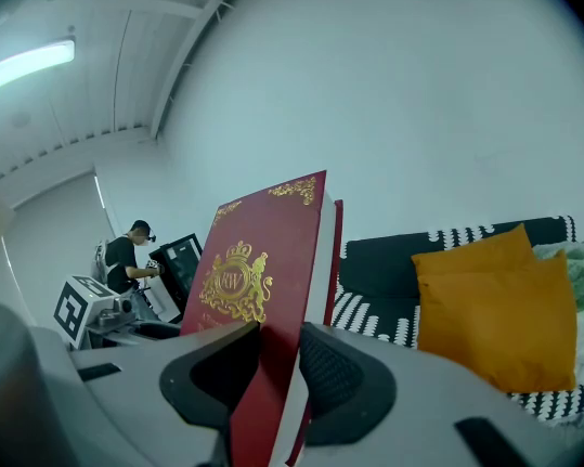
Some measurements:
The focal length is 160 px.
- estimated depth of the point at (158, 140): 76.8 in.
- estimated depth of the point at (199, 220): 80.5 in.
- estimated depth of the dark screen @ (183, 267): 59.2 in.
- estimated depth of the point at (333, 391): 2.4 in.
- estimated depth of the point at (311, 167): 36.0 in.
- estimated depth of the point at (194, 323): 5.3 in.
